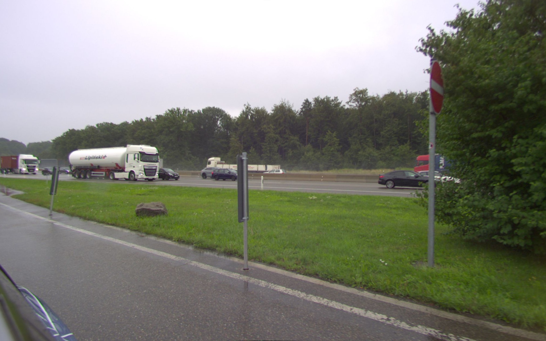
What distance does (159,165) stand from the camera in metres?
73.4

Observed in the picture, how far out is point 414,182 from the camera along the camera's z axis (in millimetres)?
21393

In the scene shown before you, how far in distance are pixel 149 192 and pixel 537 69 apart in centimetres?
2104

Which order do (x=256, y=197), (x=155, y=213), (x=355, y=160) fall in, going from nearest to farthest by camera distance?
(x=155, y=213) → (x=256, y=197) → (x=355, y=160)

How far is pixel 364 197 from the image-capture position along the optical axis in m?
14.6

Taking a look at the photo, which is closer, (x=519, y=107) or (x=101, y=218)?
(x=519, y=107)

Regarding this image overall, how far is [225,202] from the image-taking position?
48.5 feet

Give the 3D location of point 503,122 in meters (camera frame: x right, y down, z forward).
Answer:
(3.67, -0.72, 4.43)

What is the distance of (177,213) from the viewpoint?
30.5 ft

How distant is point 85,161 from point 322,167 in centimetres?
5648

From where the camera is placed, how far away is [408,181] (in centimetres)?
2154

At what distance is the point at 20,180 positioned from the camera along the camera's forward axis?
117 feet

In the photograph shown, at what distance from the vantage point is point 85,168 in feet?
117

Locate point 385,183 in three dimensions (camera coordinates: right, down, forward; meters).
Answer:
(9.22, 1.11, 22.40)

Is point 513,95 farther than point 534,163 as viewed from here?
Yes

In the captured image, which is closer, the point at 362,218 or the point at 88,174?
the point at 362,218

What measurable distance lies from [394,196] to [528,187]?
38.2 ft

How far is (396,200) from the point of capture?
13.4 meters

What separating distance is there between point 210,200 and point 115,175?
22.6 metres

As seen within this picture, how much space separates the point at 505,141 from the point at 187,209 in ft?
31.6

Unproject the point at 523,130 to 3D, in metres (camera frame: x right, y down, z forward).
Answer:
(3.97, -0.59, 4.43)

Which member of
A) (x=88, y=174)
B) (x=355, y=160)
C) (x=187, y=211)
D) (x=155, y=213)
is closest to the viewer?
(x=155, y=213)

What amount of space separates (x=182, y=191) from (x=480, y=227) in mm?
17520
